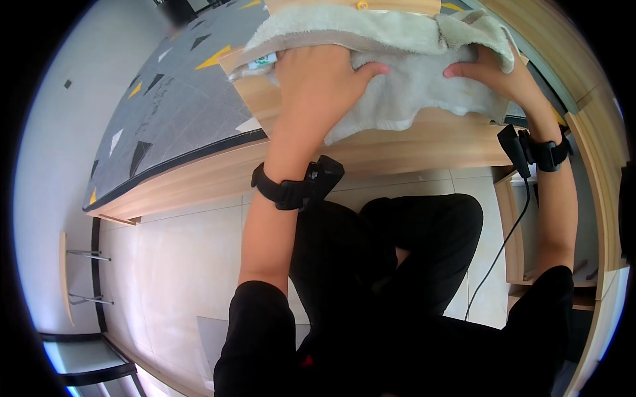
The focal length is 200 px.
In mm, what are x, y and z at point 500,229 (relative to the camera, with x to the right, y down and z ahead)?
(667, 64, 561)

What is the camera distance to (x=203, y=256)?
29.04 inches

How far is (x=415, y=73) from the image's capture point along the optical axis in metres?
0.17

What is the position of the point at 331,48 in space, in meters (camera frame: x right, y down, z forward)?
(0.005, -0.136, 0.126)

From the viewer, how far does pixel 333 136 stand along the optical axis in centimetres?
29.6

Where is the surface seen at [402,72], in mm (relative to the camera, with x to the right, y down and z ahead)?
(85, -155, 173)

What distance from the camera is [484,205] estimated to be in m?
0.58

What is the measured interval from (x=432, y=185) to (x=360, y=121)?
1.564 ft

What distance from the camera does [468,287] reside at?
0.55 meters

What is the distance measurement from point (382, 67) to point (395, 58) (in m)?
0.02

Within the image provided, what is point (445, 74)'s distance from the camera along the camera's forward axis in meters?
0.17

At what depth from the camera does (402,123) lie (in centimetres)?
23.1

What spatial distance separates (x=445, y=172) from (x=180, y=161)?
797mm

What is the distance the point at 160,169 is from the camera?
0.33m

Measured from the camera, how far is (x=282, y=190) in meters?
0.20
